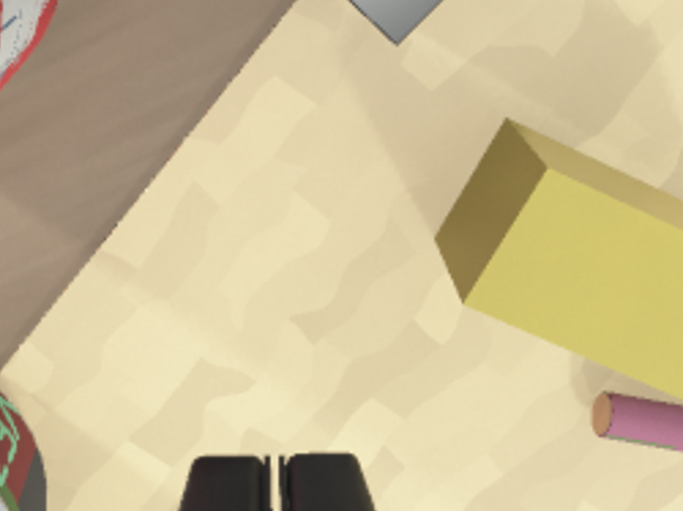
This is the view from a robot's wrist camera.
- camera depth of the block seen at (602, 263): 18.5 cm
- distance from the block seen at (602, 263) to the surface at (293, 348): 7.2 cm
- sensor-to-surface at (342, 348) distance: 22.3 cm
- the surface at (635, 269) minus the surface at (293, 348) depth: -3.6 cm
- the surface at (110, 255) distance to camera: 20.8 cm
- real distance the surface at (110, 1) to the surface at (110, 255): 5.5 cm
